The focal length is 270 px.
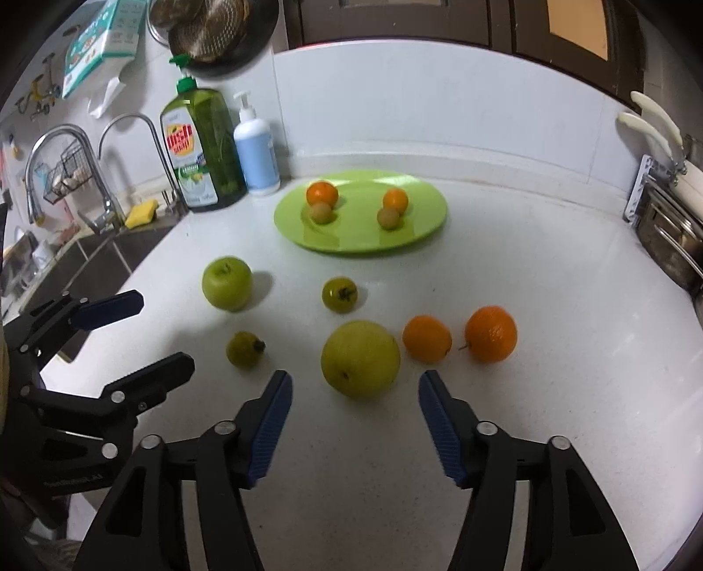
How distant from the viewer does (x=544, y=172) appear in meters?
0.357

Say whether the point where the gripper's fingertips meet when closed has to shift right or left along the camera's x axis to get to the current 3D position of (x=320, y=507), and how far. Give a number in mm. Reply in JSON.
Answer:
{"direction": "left", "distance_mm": 22}

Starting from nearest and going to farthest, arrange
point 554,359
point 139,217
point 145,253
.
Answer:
1. point 554,359
2. point 139,217
3. point 145,253

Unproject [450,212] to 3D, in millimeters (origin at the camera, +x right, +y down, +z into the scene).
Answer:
(130, -121, 337)

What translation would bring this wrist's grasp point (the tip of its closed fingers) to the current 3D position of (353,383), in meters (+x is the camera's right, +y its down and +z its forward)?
(-0.002, 0.011, 0.024)

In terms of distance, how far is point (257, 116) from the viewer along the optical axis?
38.5cm

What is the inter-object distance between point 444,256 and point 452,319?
86 millimetres

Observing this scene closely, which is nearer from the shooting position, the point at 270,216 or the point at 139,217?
the point at 270,216

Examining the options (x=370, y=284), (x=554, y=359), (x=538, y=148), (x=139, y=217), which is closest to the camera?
(x=554, y=359)

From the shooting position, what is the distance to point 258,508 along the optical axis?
0.125 m

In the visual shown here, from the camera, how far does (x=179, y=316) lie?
0.242m

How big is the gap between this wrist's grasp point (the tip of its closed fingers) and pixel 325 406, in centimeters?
6.1

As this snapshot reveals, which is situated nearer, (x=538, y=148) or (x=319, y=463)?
(x=319, y=463)

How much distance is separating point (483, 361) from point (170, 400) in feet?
0.837

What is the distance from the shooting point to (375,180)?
0.388m

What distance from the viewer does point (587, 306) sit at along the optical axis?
21.0cm

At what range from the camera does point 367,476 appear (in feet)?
0.459

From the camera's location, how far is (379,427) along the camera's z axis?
16.2 cm

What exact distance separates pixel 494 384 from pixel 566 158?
1.511ft

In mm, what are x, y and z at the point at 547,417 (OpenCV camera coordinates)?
(140, 84, 147)

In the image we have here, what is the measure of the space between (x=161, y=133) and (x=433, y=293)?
2.140 ft

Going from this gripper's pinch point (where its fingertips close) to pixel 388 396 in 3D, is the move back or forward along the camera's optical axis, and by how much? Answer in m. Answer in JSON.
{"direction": "forward", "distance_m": 0.047}

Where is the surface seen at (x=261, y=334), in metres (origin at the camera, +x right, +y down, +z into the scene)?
(-0.080, 0.027, 0.222)

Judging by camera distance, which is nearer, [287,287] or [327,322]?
[327,322]

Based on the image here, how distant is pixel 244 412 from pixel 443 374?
144 millimetres

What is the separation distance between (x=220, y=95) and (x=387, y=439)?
0.502 m

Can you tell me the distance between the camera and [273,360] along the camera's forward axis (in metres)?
0.202
